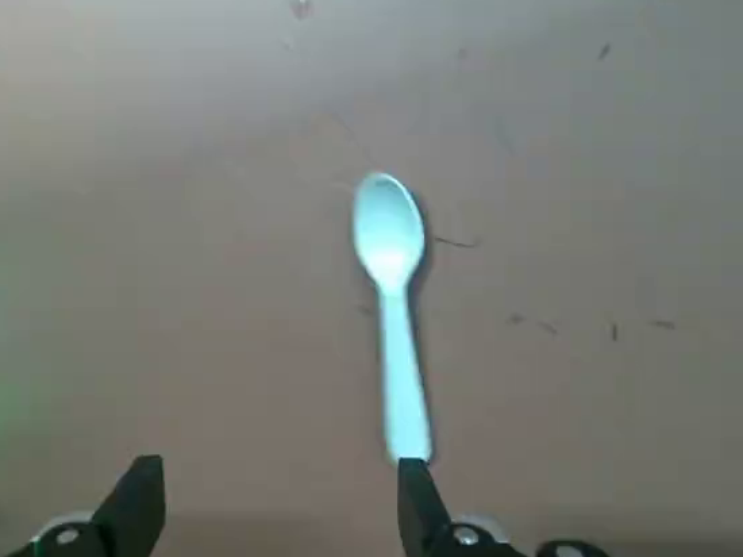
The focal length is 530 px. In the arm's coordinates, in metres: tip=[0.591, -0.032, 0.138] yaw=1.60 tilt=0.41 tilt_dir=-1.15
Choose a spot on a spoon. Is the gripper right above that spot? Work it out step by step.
Spoon: pixel (393, 314)
Spot straight below the gripper: (391, 330)
Error right in the image ≈ 0.001 m
Error up in the image ≈ 0.009 m
Image right, in the arm's axes = (cos(yaw), sin(yaw)) = (cos(1.60), sin(1.60)) = (-0.029, 1.000)
Image up, in the arm's axes = (-sin(yaw), cos(yaw)) = (-1.000, -0.029)
Move = error right × image right + error up × image up = 0.001 × (-0.029, 1.000) + 0.009 × (-1.000, -0.029) = (-0.009, 0.001) m
New position = tip + move = (0.591, -0.032) + (-0.009, 0.001) = (0.582, -0.031) m
Length of the move = √((-0.009)² + 0.001²) = 0.009 m
Lined up (within 0.02 m)? 0.009 < 0.02, so yes
